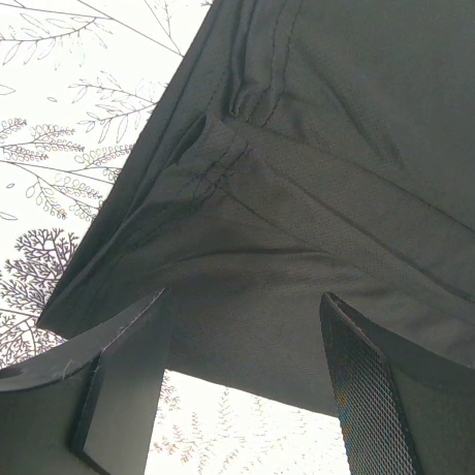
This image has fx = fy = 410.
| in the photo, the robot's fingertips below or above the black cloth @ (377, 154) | below |
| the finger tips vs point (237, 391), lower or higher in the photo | higher |
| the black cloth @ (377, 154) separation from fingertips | 8.9 centimeters |
